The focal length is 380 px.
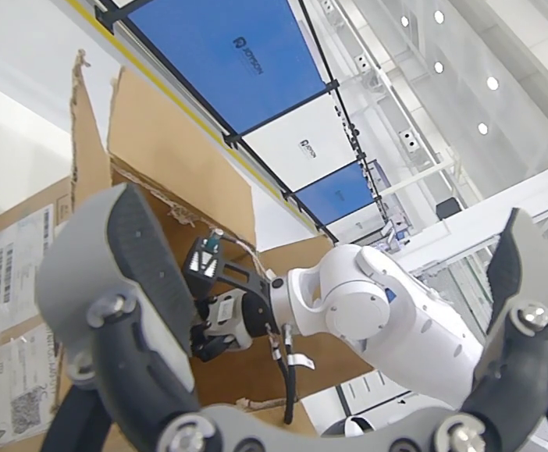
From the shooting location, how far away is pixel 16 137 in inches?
19.52

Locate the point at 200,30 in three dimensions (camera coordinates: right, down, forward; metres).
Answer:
(-0.494, -1.292, 2.437)

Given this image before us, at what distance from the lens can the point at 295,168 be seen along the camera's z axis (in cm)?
406.7

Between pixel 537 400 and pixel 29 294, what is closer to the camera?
pixel 537 400

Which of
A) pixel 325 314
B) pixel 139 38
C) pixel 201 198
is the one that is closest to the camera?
pixel 325 314

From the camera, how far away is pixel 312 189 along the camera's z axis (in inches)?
177.02

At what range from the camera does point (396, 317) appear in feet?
1.28

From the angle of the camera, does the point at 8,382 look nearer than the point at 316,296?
Yes

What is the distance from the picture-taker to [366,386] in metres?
3.12

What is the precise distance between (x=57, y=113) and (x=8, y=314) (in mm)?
1544

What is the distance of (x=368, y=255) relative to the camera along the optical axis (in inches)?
16.69

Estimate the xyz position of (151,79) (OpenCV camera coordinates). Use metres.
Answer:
(-0.810, -0.968, 2.494)

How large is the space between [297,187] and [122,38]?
2.51 meters

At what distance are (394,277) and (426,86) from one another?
7284mm

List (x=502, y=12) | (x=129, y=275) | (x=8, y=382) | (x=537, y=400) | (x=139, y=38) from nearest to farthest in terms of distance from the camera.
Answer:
(x=537, y=400)
(x=129, y=275)
(x=8, y=382)
(x=139, y=38)
(x=502, y=12)

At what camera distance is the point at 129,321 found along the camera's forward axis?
84 mm

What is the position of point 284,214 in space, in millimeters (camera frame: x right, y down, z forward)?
(128, -134, 4222)

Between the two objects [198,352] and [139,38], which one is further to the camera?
[139,38]

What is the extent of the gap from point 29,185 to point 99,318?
481 mm

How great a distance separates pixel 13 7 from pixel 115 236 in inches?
81.44

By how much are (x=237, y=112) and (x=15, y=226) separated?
2961mm

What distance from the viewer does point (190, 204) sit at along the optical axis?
1.502 feet

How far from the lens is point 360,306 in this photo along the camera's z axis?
39.8 centimetres
